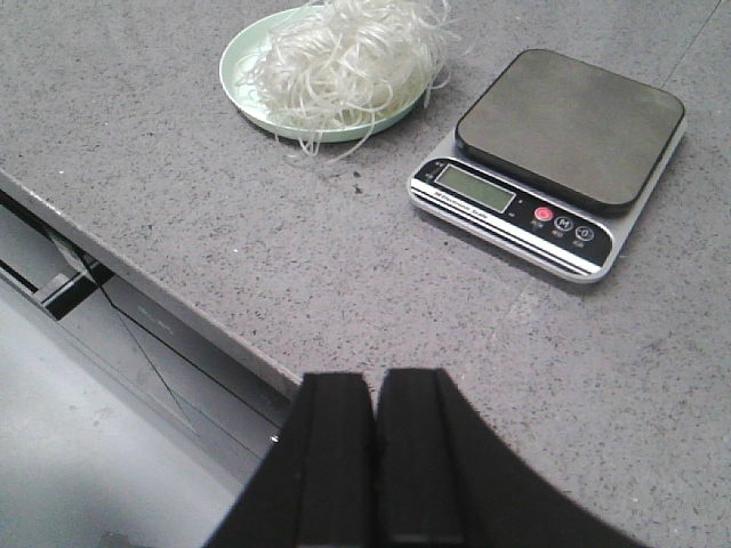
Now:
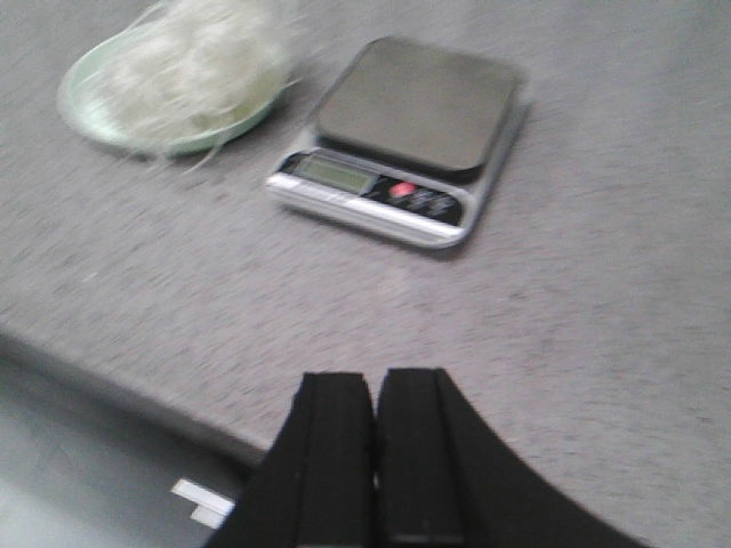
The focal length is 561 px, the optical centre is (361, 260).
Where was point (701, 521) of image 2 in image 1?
out of view
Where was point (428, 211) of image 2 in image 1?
[567, 242]
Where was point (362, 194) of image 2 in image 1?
[500, 213]
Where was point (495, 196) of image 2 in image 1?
[638, 235]
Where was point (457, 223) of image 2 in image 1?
[598, 260]
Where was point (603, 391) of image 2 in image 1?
out of view
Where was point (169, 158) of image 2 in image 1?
[313, 146]
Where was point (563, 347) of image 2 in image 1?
[695, 408]
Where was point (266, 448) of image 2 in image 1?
hidden
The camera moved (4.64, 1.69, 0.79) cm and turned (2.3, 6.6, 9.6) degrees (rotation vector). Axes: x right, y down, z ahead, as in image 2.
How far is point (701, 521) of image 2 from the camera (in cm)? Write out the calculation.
Match in image 1: out of view, so can't triangulate
Estimated depth: about 27.5 cm
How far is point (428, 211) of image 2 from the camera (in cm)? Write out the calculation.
Match in image 1: (567, 242)
Lens distortion: small
With the camera's turn undone = (567, 242) rotated by (-2.3, -6.6, -9.6) degrees = (493, 237)
Shift in x = 493 - 428 = 65 px
Pixels from centre = 493 - 361 = 132 px
Depth = (focal length * move right - pixels from centre * move ahead) / shift = (561 * 4.64 - 132 * 0.79) / 65 = (2603.04 - 104.28) / 65 = 2498.76 / 65 = 38.4 cm
